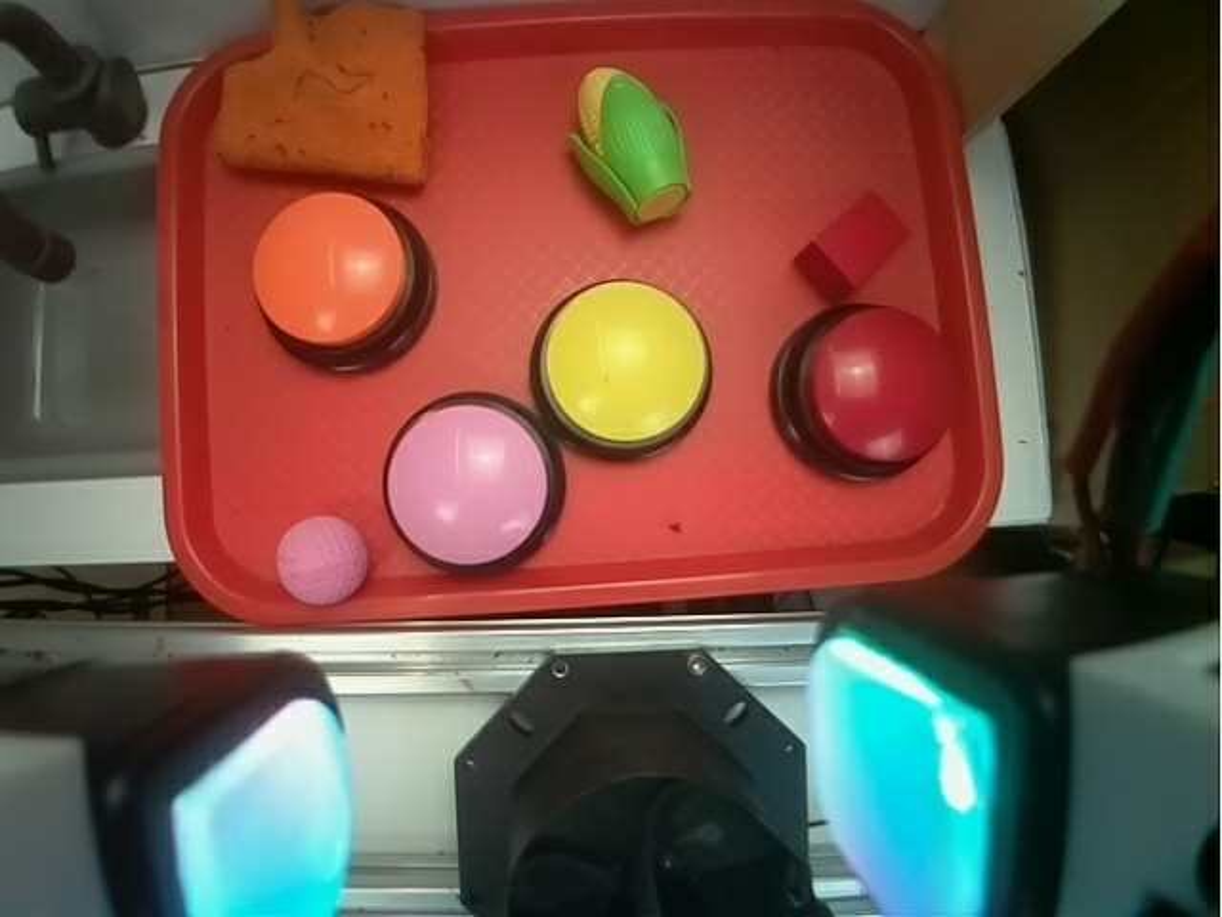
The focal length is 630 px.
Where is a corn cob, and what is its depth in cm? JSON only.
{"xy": [631, 144], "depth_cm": 27.6}
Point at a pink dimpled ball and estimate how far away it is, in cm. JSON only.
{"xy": [323, 562], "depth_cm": 27.8}
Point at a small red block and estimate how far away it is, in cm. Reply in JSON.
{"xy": [850, 245], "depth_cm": 30.2}
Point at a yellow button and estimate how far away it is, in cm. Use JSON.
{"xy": [623, 363], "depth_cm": 27.4}
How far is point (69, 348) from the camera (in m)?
0.31
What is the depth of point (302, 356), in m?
0.30
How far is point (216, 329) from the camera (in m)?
0.31
